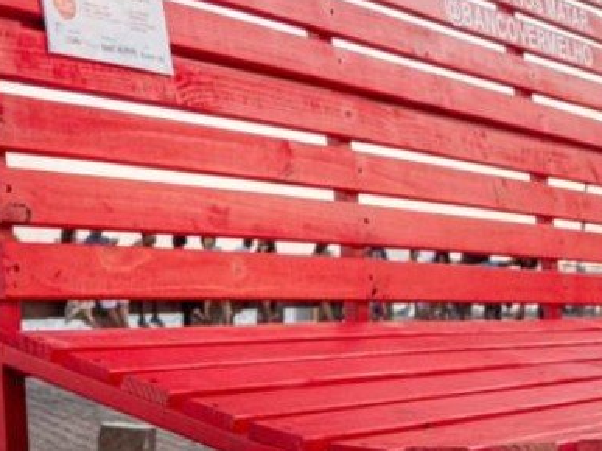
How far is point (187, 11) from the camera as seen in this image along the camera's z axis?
8.21 ft

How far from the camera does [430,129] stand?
3280mm

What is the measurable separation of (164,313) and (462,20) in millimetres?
15371

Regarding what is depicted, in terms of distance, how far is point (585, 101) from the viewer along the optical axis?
4148 mm

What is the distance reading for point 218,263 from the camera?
2.42 meters

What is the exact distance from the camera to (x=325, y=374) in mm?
2081

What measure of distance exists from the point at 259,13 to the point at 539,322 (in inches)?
55.5

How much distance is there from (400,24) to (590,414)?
1.65 meters

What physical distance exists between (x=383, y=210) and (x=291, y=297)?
19.9 inches

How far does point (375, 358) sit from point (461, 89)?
1276mm

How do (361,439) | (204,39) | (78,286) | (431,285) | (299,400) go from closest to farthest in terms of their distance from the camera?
(361,439), (299,400), (78,286), (204,39), (431,285)

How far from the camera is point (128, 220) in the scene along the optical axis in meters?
2.25

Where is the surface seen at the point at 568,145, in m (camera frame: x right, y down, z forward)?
(0.87, -0.26, 4.05)

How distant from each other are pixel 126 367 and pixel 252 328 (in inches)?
30.8

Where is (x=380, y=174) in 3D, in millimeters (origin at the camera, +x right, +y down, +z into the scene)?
(194, -124, 3032)

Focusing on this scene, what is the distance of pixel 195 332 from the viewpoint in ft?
7.81

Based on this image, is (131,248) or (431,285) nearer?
(131,248)

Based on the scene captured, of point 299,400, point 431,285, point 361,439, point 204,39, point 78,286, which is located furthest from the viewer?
point 431,285

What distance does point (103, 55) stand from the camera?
2.24 m

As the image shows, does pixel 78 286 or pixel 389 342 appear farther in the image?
pixel 389 342

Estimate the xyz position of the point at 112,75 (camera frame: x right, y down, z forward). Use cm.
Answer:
(-35, -28, 227)

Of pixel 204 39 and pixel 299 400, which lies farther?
pixel 204 39

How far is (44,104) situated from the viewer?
2130 millimetres
